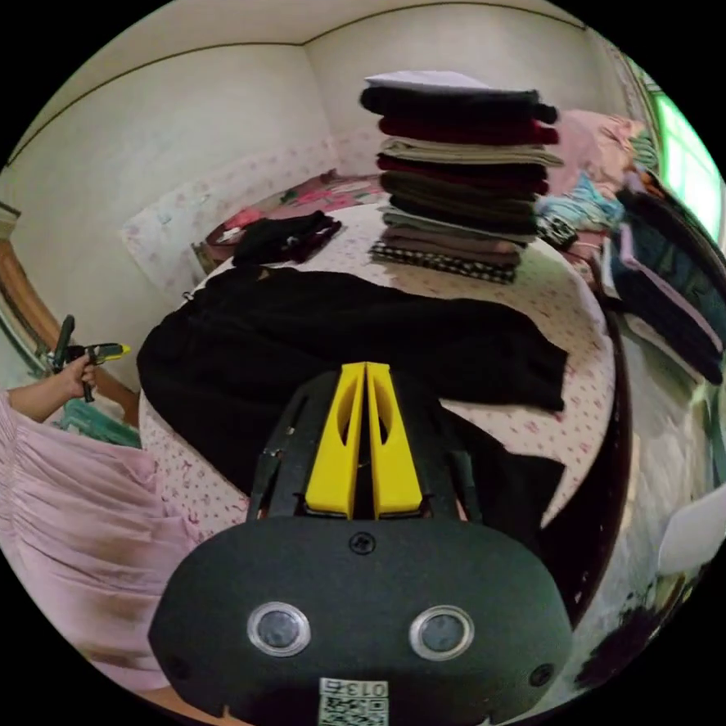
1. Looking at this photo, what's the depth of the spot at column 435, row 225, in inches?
Approximately 17.9 inches.
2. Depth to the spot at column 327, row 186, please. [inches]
Maybe 82.9 inches.
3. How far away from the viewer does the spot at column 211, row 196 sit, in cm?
About 146.0 centimetres.
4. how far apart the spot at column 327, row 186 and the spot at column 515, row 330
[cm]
They're about 268.8 centimetres apart.
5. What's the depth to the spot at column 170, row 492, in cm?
Approximately 28.8 centimetres.
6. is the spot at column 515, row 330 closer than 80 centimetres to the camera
Yep.
